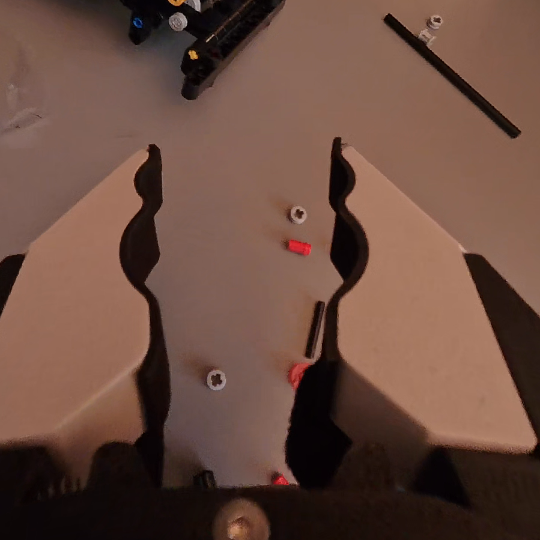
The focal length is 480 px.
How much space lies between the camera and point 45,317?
78 millimetres

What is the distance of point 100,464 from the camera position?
6.2 cm

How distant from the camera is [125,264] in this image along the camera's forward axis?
0.089 metres

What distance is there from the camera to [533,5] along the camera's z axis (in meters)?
0.274

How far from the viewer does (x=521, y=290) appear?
0.752 feet
